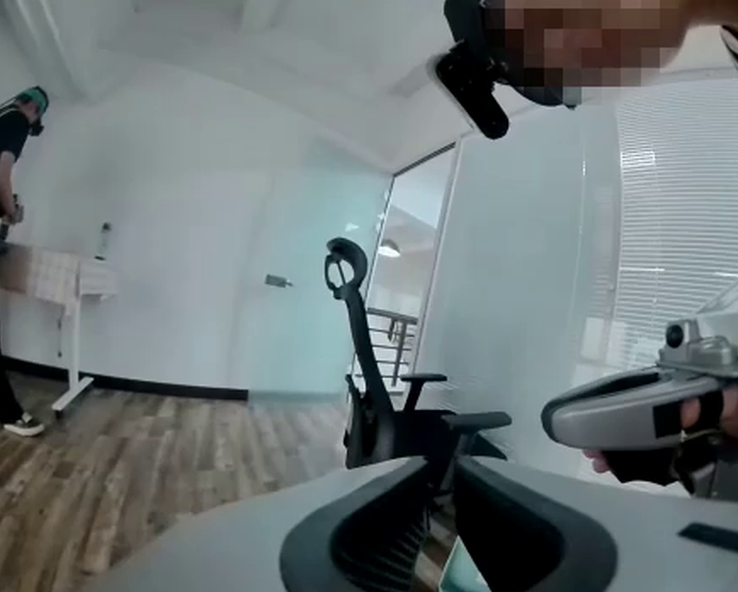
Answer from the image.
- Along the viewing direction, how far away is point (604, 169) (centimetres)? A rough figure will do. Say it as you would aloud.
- Eighty-four centimetres.
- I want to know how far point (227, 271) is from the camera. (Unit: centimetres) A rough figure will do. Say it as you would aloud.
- Two hundred six centimetres.
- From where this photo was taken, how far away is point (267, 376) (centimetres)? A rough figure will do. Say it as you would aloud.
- Two hundred twenty centimetres.
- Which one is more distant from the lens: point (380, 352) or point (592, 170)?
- Point (380, 352).
